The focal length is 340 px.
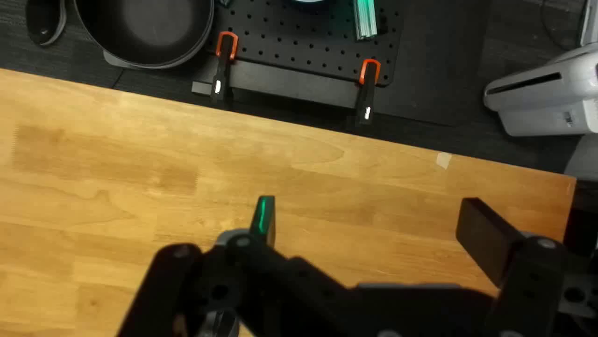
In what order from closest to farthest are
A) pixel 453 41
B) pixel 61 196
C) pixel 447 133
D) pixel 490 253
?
pixel 490 253, pixel 61 196, pixel 453 41, pixel 447 133

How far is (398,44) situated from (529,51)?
112.9cm

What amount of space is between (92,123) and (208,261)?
20.60 inches

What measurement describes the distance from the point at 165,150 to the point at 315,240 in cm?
28.3

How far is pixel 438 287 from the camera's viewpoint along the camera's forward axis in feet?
0.317

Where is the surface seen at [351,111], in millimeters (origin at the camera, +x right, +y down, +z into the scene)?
(89, -101, 592)

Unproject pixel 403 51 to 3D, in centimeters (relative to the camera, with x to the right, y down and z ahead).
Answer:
(17.2, -19.7, 56.9)

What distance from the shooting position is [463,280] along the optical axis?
60.1 centimetres

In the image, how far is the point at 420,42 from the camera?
571 millimetres

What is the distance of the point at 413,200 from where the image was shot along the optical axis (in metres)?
0.587

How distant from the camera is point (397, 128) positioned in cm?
133.0

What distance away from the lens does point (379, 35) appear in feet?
1.841

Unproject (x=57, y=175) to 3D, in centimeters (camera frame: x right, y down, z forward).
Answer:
(-37.6, 0.8, 53.2)

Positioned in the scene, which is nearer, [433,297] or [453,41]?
[433,297]

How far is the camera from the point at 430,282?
1.952 ft

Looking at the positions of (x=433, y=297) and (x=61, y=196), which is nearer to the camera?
(x=433, y=297)

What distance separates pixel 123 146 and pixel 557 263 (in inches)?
22.29

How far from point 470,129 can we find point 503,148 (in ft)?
0.516

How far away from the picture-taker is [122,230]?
1.782 feet

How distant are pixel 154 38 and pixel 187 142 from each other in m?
0.172

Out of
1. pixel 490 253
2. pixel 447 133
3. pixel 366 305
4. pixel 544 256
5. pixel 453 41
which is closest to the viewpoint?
pixel 366 305

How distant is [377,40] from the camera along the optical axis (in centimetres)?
56.2
